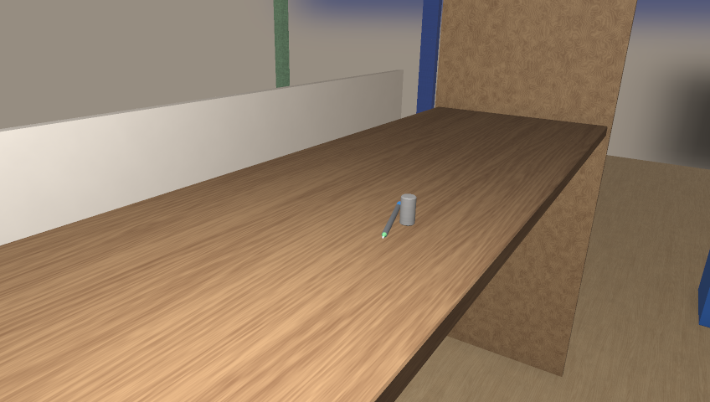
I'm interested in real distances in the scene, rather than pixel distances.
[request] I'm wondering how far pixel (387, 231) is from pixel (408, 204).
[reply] 54 mm
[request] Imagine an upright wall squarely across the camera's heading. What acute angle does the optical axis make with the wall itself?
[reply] 70°
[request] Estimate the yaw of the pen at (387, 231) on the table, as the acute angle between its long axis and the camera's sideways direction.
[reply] 76°
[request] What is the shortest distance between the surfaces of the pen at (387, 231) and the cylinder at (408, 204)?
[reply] 7 mm
